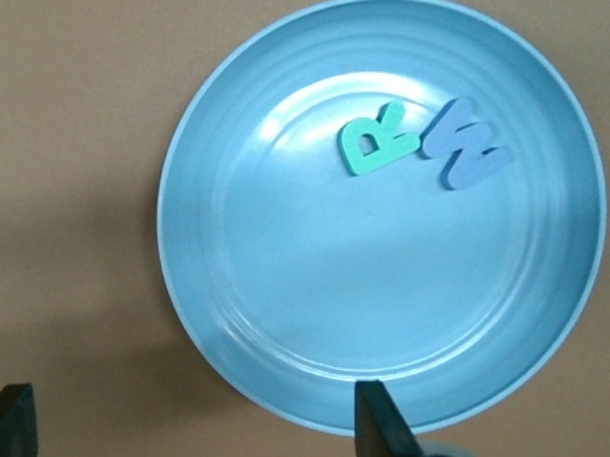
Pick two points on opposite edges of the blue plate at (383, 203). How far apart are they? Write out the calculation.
Actual span ≈ 19.5 cm
Edge pixels: (159, 214), (605, 214)
Apparent span = 605 - 159 = 446 px
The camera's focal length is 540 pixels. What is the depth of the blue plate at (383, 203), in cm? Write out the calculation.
Depth = focal length · actual span / apparent span = 540 · 19.5 / 446 = 23.6 cm
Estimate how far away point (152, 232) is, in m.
0.262
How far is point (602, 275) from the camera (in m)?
0.263
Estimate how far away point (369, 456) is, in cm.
13.2
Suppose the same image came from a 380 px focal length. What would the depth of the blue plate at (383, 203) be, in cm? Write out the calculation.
Depth = focal length · actual span / apparent span = 380 · 19.5 / 446 = 16.6 cm
